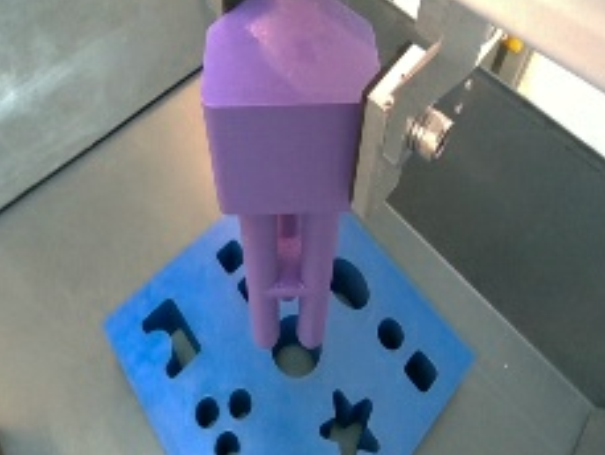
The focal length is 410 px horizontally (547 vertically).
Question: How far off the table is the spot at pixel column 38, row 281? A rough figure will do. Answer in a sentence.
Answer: It's 0.00 m up.

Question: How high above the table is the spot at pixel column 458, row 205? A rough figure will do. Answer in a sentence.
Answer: It's 0.05 m up.

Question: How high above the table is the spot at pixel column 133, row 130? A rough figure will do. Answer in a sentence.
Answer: Its height is 0.00 m.

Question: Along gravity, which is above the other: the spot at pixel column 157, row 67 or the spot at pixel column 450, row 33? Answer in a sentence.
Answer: It's the spot at pixel column 450, row 33.

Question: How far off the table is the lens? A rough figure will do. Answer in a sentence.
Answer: It's 0.38 m up.

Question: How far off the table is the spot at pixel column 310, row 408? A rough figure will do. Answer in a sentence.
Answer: It's 0.05 m up.

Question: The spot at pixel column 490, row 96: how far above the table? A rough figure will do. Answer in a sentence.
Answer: Its height is 0.14 m.

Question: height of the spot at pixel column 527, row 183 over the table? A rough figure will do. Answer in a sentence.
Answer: Its height is 0.11 m.

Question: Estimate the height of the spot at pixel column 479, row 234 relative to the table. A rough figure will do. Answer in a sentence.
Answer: It's 0.04 m up.

